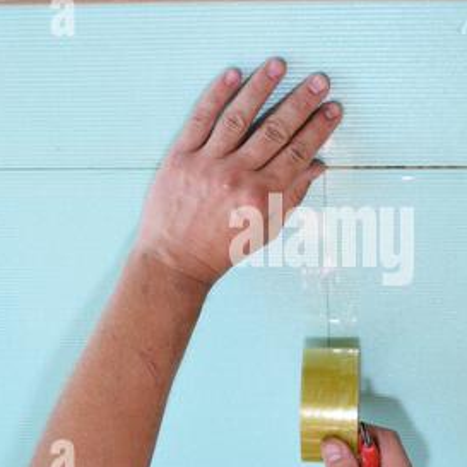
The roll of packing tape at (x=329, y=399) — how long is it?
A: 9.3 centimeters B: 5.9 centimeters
A
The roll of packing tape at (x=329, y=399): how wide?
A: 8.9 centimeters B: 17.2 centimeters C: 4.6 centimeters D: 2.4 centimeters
C
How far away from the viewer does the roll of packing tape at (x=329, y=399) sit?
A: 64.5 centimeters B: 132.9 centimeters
A
